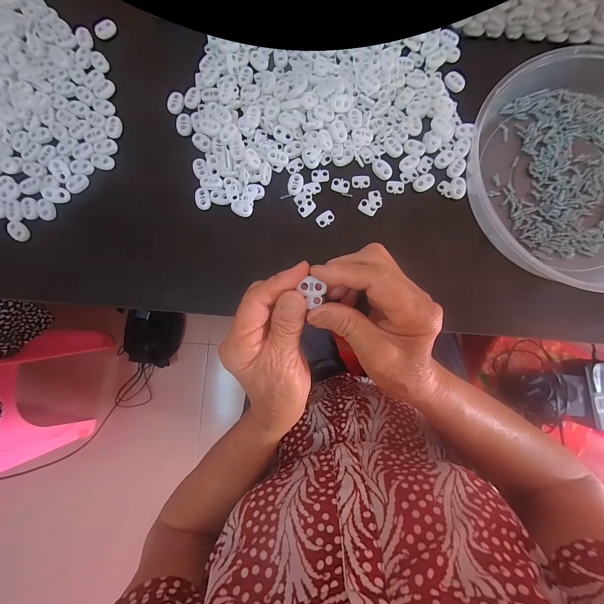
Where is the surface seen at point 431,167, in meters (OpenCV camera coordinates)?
(0.137, -0.142, 0.285)

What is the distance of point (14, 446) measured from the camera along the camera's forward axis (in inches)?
29.51

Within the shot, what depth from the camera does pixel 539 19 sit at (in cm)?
28.1

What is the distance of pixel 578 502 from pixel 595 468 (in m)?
1.317

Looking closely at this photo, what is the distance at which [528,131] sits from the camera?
28.7cm

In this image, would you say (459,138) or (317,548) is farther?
(459,138)

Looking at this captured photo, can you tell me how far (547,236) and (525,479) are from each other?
231mm

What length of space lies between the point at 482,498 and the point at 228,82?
0.443m

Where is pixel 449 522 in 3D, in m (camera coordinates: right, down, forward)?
(0.100, 0.149, 0.180)

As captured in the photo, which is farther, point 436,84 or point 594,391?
point 594,391

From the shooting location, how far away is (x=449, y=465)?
8.83 inches

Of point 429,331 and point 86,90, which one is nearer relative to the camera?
point 429,331

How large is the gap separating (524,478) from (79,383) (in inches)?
46.80

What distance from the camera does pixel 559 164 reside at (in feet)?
0.931

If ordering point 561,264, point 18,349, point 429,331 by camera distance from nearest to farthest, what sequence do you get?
point 429,331
point 561,264
point 18,349

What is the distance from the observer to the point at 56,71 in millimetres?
285

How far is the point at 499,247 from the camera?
0.270 meters

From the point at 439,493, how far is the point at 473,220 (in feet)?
0.817

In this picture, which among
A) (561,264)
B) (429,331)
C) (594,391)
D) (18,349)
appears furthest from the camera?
(18,349)

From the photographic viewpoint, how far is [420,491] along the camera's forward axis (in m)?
0.198

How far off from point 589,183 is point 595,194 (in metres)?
0.014

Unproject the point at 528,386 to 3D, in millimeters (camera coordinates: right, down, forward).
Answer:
(446, 165, 527)

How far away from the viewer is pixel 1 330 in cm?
63.0
